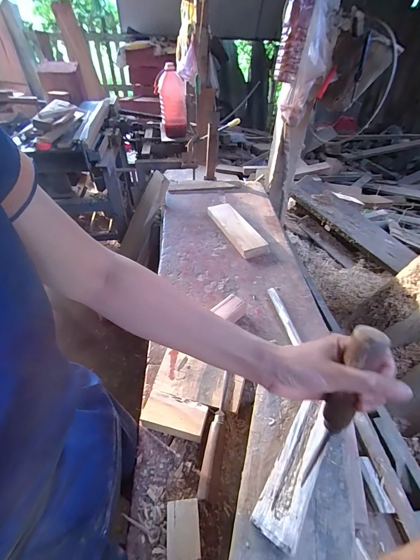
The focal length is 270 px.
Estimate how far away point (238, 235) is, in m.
1.060
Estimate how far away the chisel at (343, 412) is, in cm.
29.4
